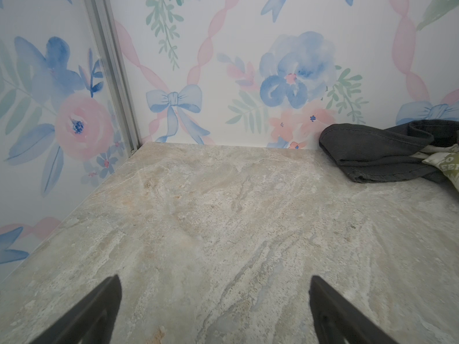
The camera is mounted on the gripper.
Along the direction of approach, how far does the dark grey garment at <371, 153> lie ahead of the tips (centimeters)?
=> ~27.4cm
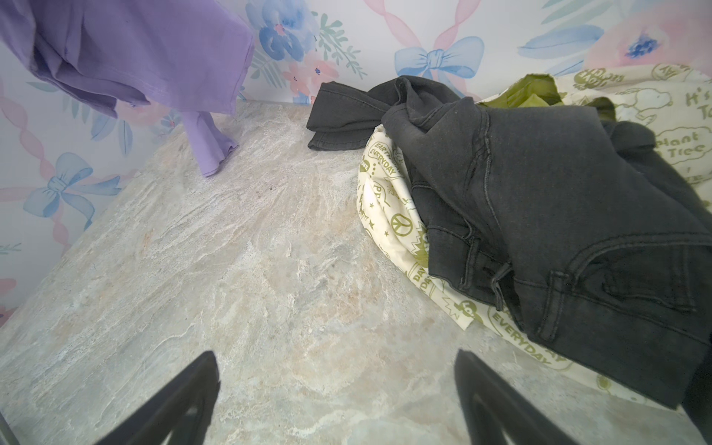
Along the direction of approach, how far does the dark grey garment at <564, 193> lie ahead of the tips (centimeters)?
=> ~14.3cm
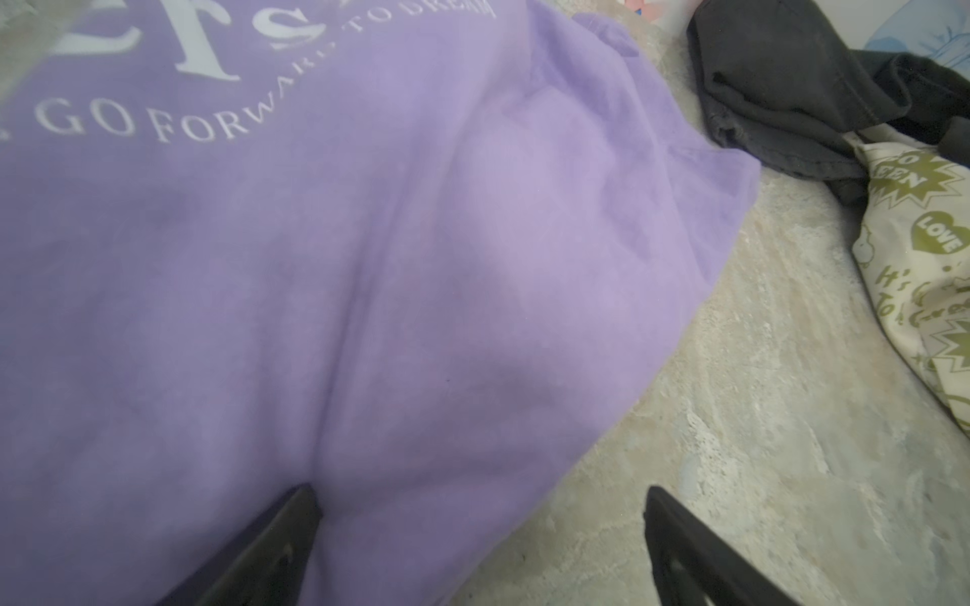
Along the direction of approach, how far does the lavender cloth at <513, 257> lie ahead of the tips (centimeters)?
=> ~4.1cm
